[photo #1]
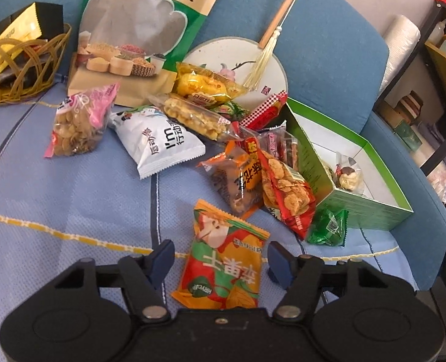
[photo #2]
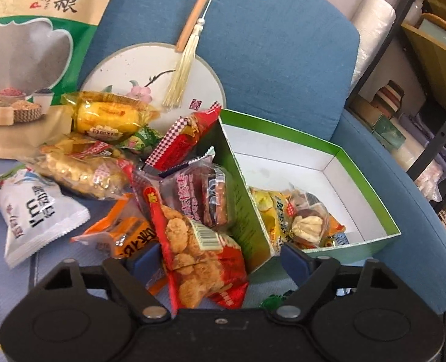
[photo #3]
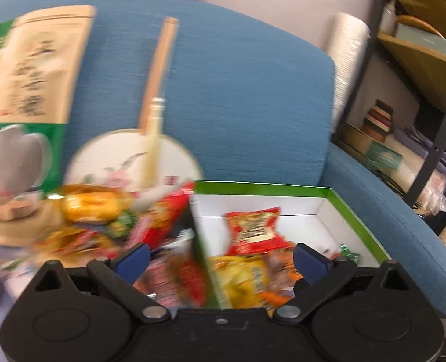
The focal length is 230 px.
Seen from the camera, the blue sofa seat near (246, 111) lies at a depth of 32.3 cm.
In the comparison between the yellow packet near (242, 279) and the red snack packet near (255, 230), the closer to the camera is the yellow packet.
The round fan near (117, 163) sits 26.6 cm from the camera.
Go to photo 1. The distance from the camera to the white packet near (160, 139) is 19.3 cm.
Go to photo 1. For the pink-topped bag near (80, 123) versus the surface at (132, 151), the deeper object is the surface at (132, 151).
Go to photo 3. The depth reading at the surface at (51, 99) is 18.2 cm.
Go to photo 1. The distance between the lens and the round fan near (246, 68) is 32.2 cm.
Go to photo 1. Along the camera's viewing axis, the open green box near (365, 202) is 25.2 cm out.
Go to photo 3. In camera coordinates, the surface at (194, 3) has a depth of 25.3 cm.
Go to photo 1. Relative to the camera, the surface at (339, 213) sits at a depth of 25.1 cm.
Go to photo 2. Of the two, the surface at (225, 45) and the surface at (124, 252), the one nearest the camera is the surface at (124, 252).
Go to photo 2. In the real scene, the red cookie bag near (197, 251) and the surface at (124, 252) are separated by 4.8 cm, point to point.
